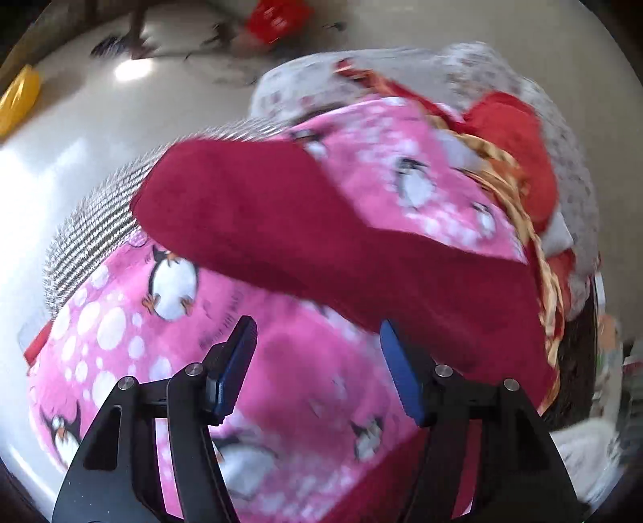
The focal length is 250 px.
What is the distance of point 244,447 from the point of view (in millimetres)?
98

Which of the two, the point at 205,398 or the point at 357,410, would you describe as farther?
the point at 357,410

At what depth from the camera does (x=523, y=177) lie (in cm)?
44.6

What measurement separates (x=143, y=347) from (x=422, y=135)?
300 mm

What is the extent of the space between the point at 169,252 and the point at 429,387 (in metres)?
0.133

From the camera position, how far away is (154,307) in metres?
0.105

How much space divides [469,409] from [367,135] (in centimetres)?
22.6

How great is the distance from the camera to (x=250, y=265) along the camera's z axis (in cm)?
13.0

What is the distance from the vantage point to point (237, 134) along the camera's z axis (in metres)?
0.183

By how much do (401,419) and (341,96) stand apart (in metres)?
0.350

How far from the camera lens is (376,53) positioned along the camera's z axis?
40.3 centimetres

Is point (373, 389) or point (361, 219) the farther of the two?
point (361, 219)

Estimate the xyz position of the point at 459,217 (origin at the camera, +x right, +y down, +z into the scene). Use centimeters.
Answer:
(15.1, -4.9, 23.2)

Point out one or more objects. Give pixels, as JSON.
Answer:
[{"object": "red bag", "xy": [277, 20]}, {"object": "striped cover", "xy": [92, 217]}]

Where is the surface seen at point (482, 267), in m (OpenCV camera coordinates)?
(0.177, 0.005, 0.225)

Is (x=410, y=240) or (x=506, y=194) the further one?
(x=506, y=194)

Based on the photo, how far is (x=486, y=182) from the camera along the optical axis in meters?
0.267

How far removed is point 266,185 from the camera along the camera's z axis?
150mm
